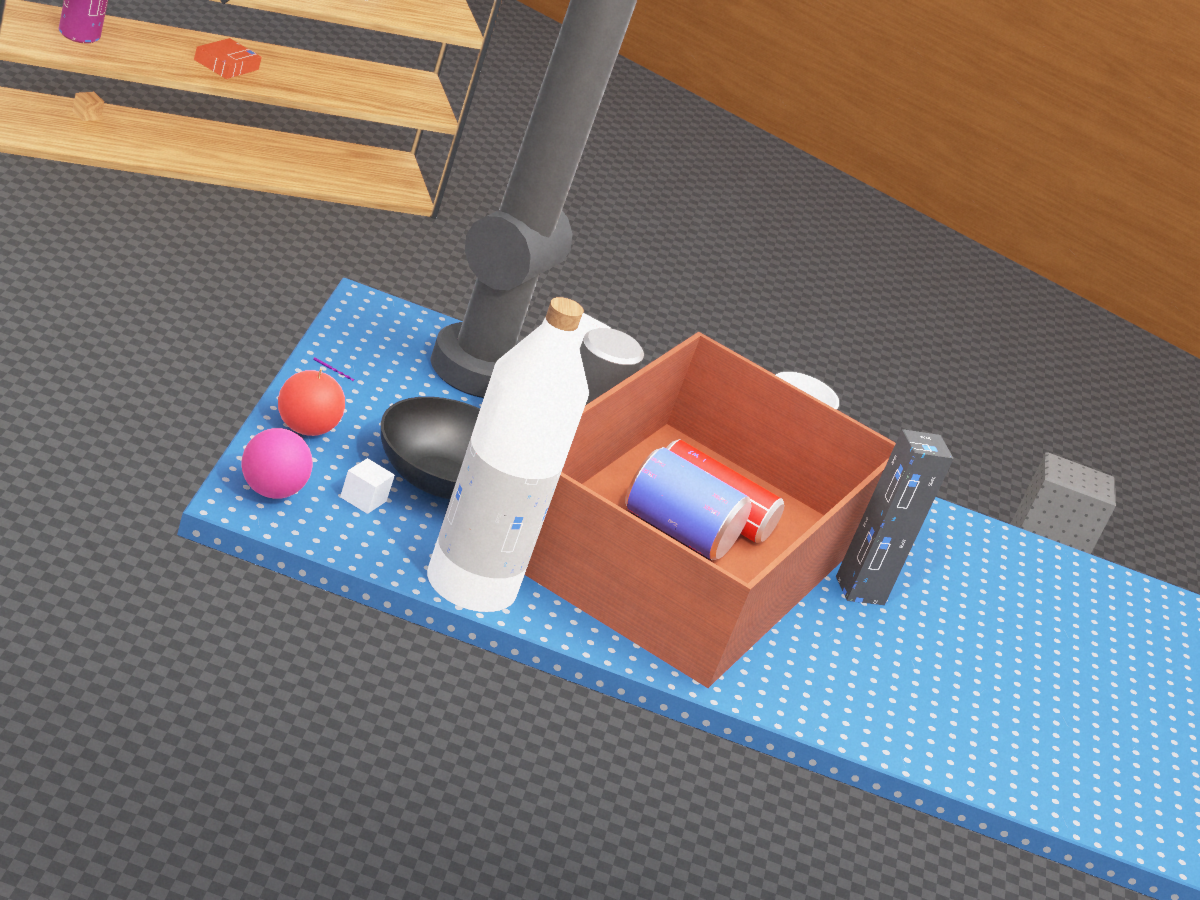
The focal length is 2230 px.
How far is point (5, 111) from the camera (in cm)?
402.0
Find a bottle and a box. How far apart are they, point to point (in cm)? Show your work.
Bottle: at (512, 465), depth ≈ 199.0 cm
Box: at (894, 517), depth ≈ 222.9 cm
Difference across the image ≈ 37.6 cm
Depth difference = 222.9 − 199.0 = 23.9 cm
Distance = √(difference across the image² + depth difference²) = √(37.6² + 23.9²) = 44.6 cm
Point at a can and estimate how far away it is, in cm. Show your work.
Location: (688, 503)
Edges: (636, 472), (739, 533)
Span in pixels = √((739 − 636)² + (533 − 472)²) = 120 px
Real span ≈ 12.1 cm
Distance from the camera = focal length × real span / span in pixels = 2230 × 12.1 / 120 = 224.9 cm
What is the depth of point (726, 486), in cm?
224.6
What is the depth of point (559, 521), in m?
2.10
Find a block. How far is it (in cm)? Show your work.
Location: (367, 486)
Edges: (355, 506), (378, 466)
Span in pixels = √((378 − 355)² + (506 − 466)²) = 46 px
Real span ≈ 4.4 cm
Distance from the camera = focal length × real span / span in pixels = 2230 × 4.4 / 46 = 213.3 cm
